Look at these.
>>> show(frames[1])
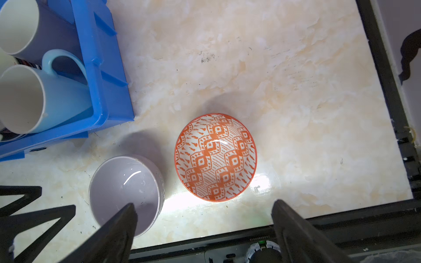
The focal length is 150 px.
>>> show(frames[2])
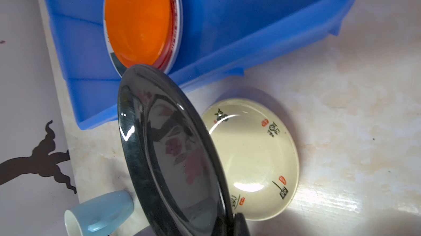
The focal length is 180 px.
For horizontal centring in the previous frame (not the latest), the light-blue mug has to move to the right.
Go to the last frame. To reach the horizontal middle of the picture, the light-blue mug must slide right.
